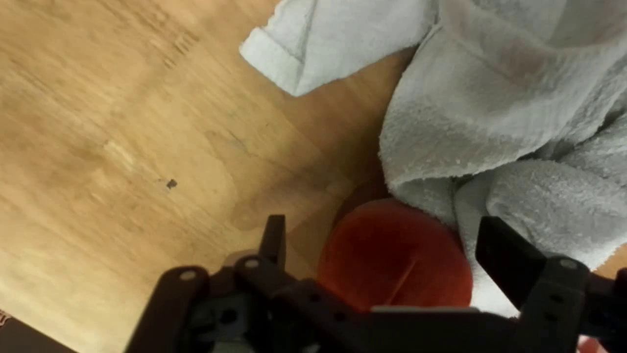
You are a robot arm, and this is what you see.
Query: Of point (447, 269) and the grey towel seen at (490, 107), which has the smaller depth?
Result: The grey towel seen at (490, 107).
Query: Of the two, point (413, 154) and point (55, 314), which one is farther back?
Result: Point (55, 314).
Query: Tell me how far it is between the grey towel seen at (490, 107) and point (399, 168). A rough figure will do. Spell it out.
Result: Five centimetres.
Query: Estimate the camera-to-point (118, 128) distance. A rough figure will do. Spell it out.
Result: Nineteen centimetres.
